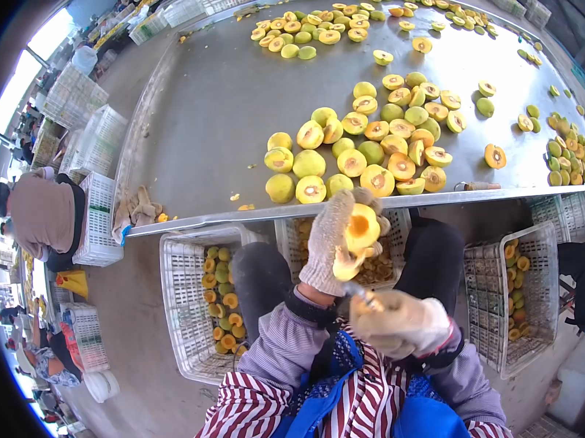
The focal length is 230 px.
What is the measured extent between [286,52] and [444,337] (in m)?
0.810

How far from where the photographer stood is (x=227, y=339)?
812mm

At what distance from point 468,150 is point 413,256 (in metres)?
0.317

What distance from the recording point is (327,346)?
35.8cm

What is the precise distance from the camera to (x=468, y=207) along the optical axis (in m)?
0.743

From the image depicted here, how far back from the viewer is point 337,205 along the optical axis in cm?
26.3

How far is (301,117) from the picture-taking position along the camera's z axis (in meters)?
0.514

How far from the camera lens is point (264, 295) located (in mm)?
390

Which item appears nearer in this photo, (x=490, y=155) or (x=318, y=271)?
(x=318, y=271)

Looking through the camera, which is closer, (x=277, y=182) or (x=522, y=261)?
(x=277, y=182)

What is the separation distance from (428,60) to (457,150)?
0.348 m

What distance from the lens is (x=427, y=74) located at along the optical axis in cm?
47.5

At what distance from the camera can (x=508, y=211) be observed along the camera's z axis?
0.688 m

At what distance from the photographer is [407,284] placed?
40.2 cm

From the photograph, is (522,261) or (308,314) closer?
(308,314)

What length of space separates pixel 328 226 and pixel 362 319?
0.111m

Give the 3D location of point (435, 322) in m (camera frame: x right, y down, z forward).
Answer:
(0.156, 0.118, 0.194)

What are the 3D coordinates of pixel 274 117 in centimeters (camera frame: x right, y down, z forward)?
(-5.1, -26.0, 53.3)

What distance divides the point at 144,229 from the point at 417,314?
2.044 feet

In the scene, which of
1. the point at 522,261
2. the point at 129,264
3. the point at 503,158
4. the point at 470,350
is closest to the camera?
the point at 470,350

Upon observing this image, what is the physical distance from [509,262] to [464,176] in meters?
0.635

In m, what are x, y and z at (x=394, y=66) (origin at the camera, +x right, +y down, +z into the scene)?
(0.285, -0.458, 0.500)

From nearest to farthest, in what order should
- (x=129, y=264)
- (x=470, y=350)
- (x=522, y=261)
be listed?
(x=470, y=350) → (x=522, y=261) → (x=129, y=264)
